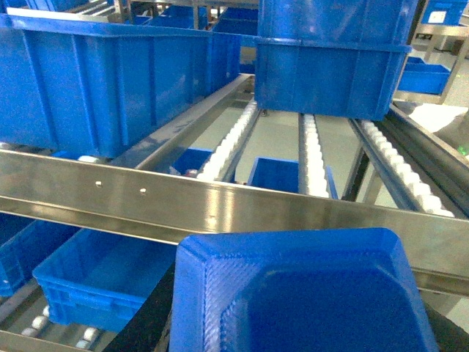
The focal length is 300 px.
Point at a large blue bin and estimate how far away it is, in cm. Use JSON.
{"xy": [101, 84], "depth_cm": 36.6}
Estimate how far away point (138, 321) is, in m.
0.071
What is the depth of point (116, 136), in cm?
40.7
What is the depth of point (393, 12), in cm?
61.5
